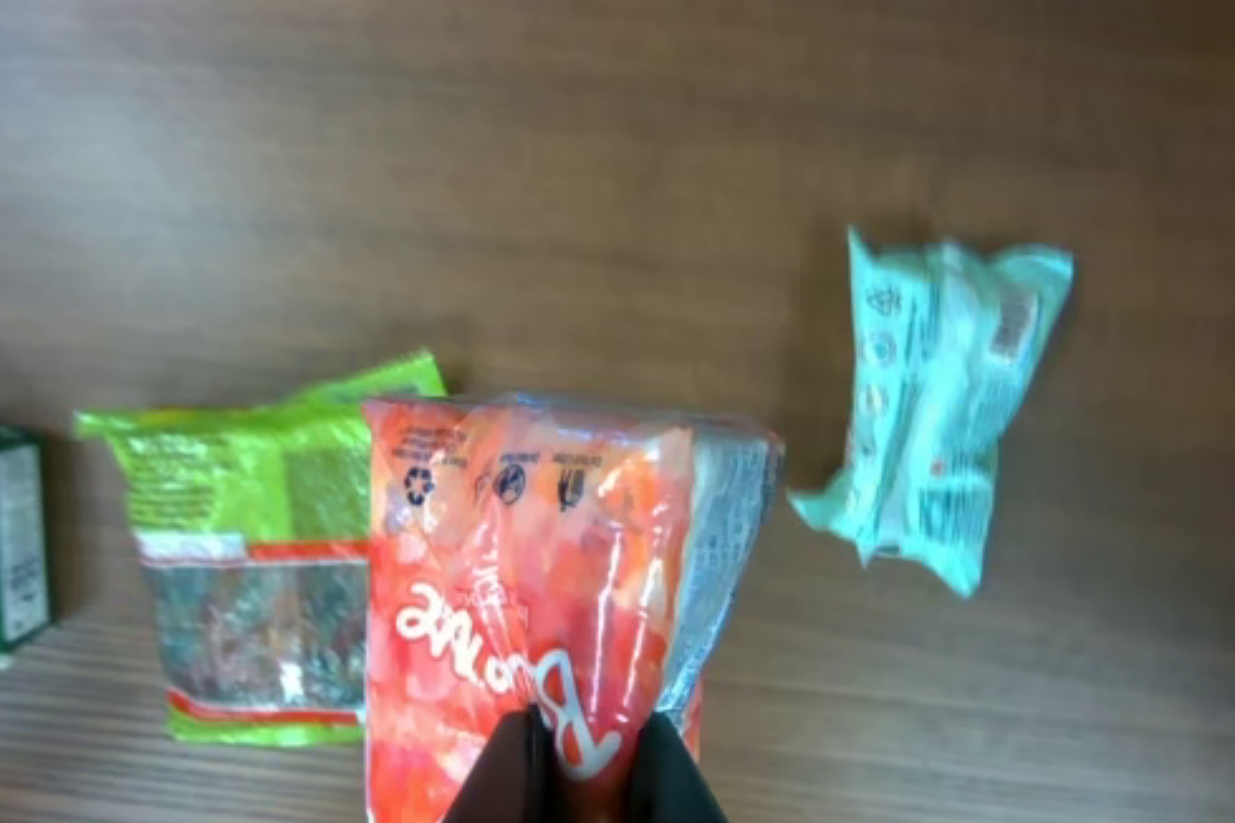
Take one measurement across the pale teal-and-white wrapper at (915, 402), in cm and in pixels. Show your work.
Actual span ≈ 12.2 cm
Edges: (867, 562), (963, 248)
Apparent span = √((963 - 867)² + (562 - 248)²) = 328 px
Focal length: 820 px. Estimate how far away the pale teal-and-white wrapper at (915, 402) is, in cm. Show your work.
Depth = focal length × actual span / apparent span = 820 × 12.2 / 328 = 30.5 cm
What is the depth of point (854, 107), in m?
0.30
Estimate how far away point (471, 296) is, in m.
0.33
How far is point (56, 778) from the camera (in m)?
0.39
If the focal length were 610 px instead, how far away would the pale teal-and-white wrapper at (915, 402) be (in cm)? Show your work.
Depth = focal length × actual span / apparent span = 610 × 12.2 / 328 = 22.7 cm
